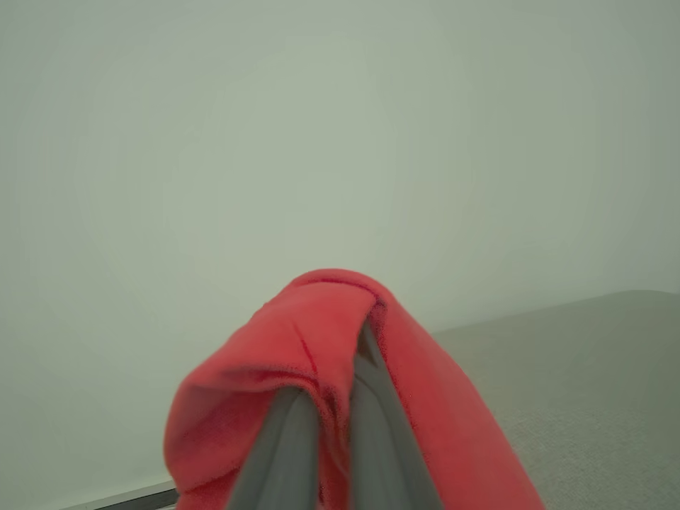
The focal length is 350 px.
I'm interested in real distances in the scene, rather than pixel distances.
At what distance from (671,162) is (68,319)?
1.441 metres

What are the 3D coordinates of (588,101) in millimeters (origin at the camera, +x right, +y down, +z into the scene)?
(628, -387, 908)

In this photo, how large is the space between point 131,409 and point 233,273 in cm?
34.4

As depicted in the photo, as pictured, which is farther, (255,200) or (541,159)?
(541,159)

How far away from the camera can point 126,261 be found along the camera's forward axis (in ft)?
2.021

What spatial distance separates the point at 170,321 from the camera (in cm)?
66.0

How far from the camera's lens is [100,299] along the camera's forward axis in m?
0.611

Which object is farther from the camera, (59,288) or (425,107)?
(425,107)

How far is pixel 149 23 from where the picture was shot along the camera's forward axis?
0.574m

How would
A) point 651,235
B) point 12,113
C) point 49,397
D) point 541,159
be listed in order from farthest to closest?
point 651,235 → point 541,159 → point 49,397 → point 12,113

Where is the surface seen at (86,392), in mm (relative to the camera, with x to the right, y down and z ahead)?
(-485, 263, 626)

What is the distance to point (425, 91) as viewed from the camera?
2.448 feet

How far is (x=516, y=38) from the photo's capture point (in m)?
0.796

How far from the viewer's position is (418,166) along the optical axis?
0.773 meters

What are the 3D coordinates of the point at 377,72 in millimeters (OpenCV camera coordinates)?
(71, -354, 707)

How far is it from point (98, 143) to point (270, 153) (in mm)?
285

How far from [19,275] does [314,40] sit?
65.8 cm

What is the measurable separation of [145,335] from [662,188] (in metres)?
1.326

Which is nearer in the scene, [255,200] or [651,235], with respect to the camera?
[255,200]

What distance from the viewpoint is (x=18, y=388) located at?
0.583 meters

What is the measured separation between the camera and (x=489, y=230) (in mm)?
881

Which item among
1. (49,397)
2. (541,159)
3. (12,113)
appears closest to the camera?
(12,113)

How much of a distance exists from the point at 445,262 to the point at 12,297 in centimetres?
86.7
